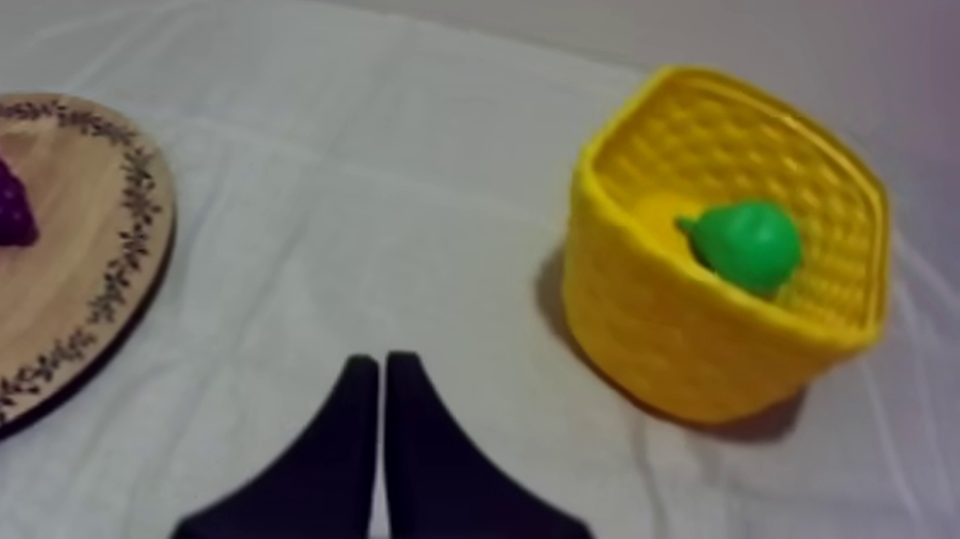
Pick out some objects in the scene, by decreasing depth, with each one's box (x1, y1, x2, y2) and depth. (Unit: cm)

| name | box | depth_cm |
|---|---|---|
| green toy pear | [679, 201, 802, 298] | 34.9 |
| yellow basket | [563, 66, 889, 423] | 27.9 |

